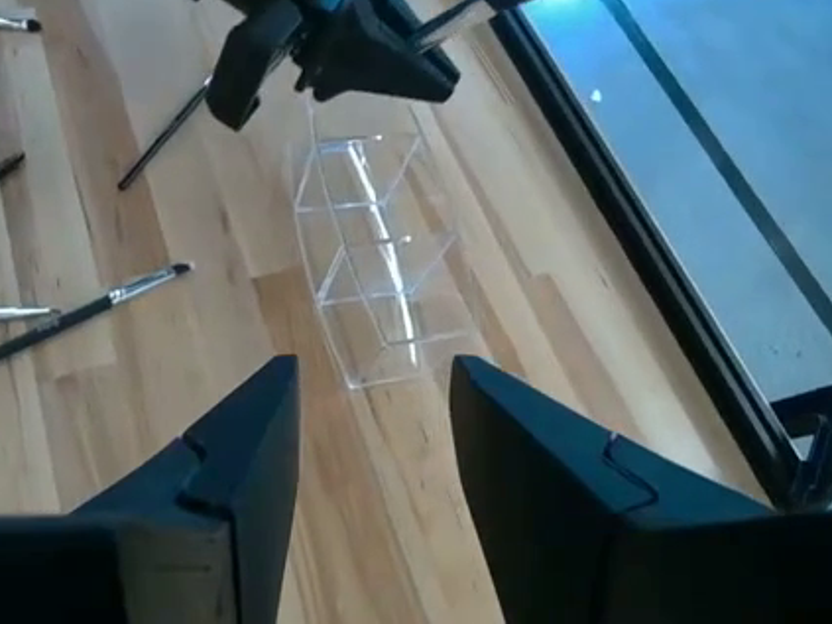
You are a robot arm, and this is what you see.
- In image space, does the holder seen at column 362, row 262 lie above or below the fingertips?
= above
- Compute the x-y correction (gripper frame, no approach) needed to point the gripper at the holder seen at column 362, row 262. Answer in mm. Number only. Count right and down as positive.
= 14, 86
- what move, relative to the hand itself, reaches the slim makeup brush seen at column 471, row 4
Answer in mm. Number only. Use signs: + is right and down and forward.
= 57, -68, 228
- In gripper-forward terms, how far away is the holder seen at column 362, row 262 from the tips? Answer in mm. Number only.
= 300
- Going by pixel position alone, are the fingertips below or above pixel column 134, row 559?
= above
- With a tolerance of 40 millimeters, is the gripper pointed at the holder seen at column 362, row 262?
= no
